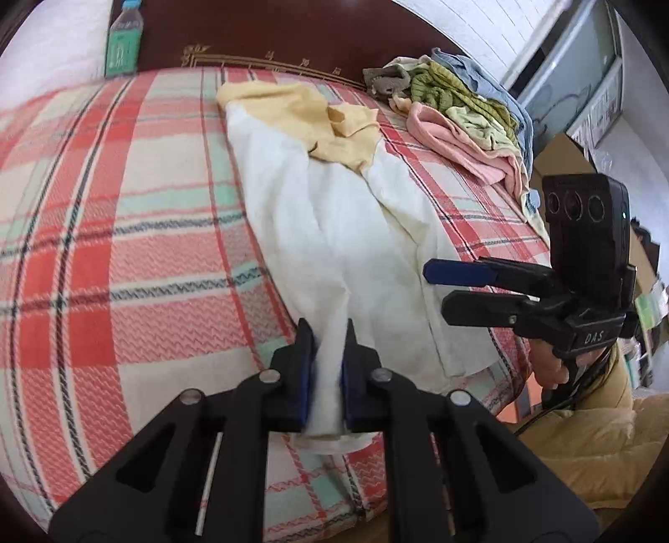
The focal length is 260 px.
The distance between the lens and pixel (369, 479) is ten centimetres.
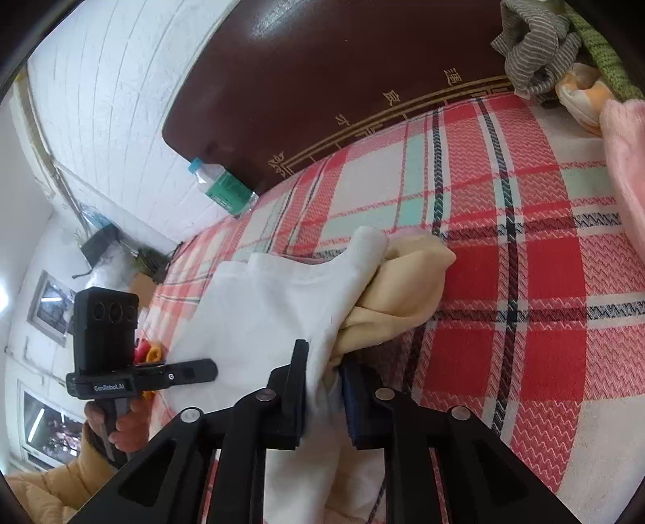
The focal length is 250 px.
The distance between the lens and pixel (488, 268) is eleven centimetres.
